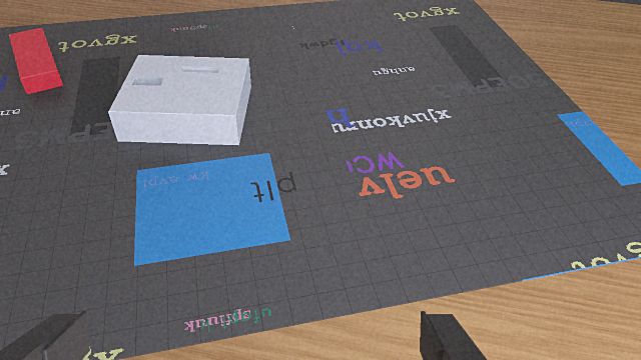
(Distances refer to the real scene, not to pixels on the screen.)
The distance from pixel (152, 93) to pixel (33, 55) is 13 centimeters.
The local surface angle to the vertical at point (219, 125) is 0 deg.
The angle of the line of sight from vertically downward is 46 deg.
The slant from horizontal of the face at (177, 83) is 0 deg.
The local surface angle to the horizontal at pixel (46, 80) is 90 deg.
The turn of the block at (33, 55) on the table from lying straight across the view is 61 deg.
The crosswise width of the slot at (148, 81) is 1 centimeter.
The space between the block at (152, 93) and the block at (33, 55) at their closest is 6 centimeters.
